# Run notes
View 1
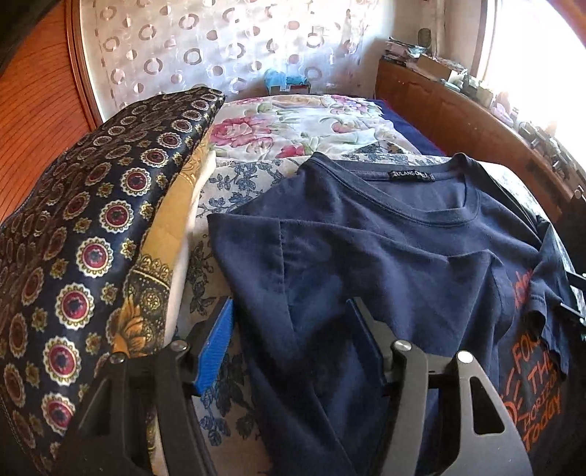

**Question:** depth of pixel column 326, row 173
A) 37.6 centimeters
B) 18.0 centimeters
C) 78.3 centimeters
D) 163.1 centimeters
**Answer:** B) 18.0 centimeters

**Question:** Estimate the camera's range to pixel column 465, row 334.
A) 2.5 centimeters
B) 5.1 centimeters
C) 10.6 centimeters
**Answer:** C) 10.6 centimeters

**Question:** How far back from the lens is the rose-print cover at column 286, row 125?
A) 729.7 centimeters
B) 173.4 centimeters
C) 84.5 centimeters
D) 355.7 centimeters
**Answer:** C) 84.5 centimeters

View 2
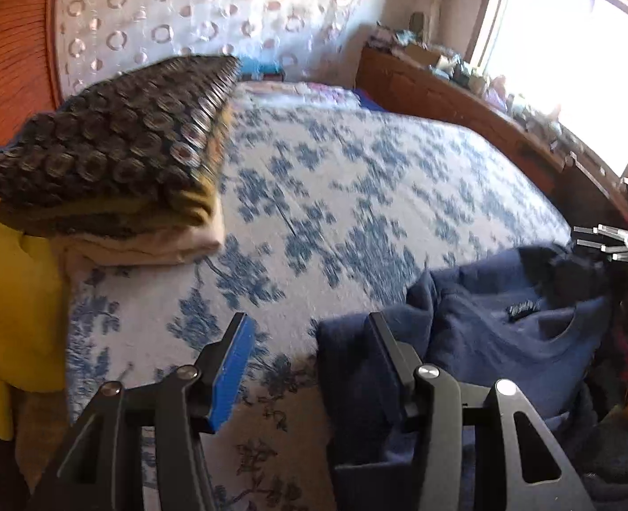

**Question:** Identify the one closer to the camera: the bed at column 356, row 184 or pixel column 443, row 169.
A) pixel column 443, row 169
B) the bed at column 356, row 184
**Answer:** B) the bed at column 356, row 184

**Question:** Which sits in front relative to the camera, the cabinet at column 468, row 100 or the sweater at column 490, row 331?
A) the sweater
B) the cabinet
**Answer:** A) the sweater

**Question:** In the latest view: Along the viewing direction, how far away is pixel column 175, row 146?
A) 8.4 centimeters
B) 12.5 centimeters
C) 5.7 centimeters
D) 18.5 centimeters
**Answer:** B) 12.5 centimeters

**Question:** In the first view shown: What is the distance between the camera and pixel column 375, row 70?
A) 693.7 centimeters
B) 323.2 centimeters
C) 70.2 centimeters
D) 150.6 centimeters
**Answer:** D) 150.6 centimeters

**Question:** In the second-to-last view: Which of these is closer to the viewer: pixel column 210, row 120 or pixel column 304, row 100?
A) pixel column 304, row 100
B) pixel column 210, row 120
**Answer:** B) pixel column 210, row 120

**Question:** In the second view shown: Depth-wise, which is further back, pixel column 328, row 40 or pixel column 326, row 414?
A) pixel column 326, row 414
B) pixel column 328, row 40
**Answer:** B) pixel column 328, row 40

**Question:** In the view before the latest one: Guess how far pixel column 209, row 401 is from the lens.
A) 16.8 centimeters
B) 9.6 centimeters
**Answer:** B) 9.6 centimeters

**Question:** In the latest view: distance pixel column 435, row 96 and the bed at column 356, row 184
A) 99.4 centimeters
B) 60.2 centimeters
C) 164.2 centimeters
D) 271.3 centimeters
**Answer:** C) 164.2 centimeters

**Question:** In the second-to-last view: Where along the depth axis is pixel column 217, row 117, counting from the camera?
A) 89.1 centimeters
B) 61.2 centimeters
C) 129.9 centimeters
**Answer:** A) 89.1 centimeters

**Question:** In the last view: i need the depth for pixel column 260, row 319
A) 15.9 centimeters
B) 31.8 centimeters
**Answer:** A) 15.9 centimeters

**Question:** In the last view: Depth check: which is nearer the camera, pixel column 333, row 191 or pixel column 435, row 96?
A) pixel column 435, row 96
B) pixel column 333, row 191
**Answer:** B) pixel column 333, row 191

